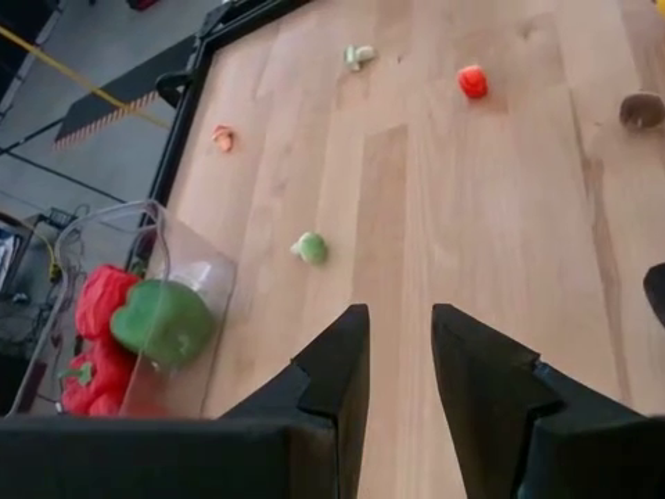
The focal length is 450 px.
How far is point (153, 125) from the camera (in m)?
2.831
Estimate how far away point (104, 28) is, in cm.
422.8
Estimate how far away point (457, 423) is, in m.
0.089
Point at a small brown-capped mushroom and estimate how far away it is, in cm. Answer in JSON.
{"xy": [642, 110], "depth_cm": 29.9}
